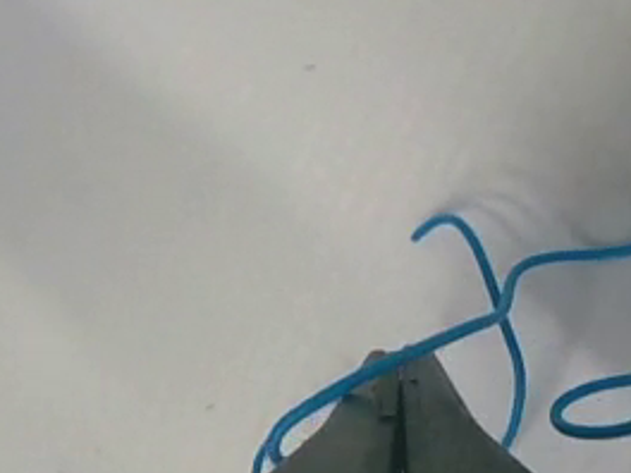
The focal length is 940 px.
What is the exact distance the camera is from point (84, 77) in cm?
22.5

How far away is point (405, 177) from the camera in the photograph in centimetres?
18.1

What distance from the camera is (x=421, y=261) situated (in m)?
0.18

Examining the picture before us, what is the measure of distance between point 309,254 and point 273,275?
11 mm

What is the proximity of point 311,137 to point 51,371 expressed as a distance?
0.360ft

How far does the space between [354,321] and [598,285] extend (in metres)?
0.05

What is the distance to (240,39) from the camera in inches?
7.74

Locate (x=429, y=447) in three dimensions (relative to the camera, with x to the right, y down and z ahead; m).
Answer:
(0.013, 0.023, 0.101)

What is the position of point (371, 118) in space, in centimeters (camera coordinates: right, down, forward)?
(1.1, -2.3, 18.2)

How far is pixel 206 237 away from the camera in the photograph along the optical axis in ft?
0.70

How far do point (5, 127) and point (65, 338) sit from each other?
0.183 feet

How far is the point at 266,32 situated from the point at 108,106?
0.05m

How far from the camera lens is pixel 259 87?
7.73 inches

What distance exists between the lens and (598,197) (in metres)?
0.16

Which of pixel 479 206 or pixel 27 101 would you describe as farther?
pixel 27 101

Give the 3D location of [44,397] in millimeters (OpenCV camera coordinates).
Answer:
(-73, 44, 260)

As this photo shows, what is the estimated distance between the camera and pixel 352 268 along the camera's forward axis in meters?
0.19

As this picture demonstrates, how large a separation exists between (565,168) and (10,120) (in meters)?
0.15

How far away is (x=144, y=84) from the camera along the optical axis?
0.703 ft
